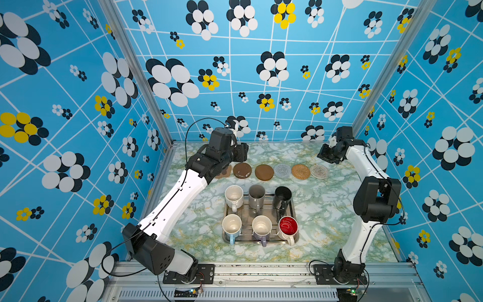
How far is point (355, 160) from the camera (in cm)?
64.4
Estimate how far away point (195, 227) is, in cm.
87.7
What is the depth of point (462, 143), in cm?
59.6
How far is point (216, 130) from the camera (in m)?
0.543
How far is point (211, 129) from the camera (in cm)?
120.0
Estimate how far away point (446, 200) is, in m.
0.636
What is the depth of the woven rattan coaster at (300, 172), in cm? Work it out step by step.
Endpoints: (291, 172), (310, 172)
Actual size: about 10.6 cm
Apparent size = 310 - 291 = 19 px
Focal length: about 190 px
Distance from the camera = focal length * actual size / apparent size = 190 * 10.6 / 19 = 106.0 cm
